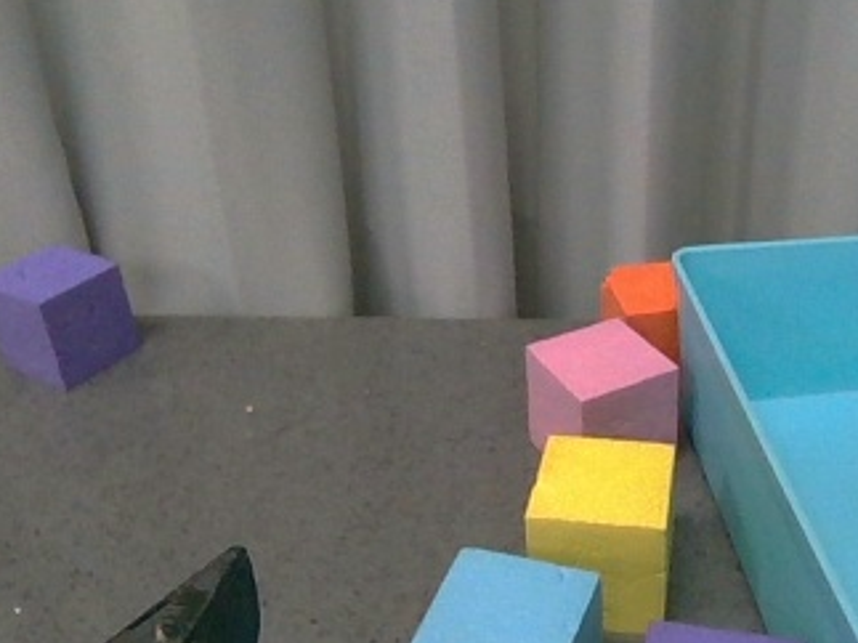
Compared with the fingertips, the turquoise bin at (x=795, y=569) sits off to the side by 7.1cm right.
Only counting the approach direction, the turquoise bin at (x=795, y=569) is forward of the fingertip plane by 22.7cm.
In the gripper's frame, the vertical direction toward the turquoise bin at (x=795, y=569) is down.
